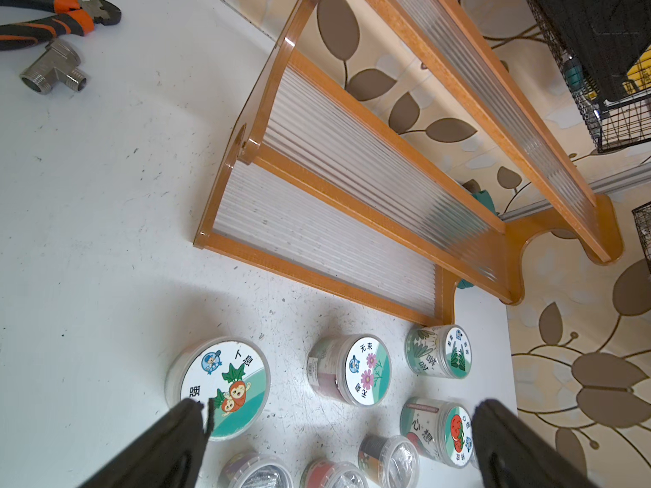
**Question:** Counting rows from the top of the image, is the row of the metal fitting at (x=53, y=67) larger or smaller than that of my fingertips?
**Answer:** smaller

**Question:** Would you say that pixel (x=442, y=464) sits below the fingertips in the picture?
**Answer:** yes

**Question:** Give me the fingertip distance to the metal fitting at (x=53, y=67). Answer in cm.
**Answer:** 42.0cm

